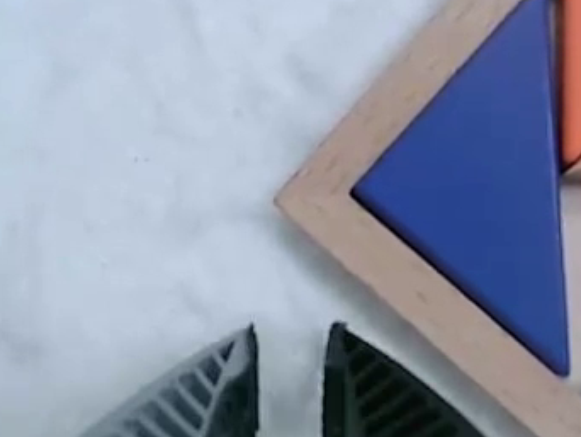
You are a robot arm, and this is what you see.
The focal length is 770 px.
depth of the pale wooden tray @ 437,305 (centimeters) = 13
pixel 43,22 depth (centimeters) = 15
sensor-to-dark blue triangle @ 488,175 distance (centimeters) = 13
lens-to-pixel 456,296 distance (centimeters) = 13
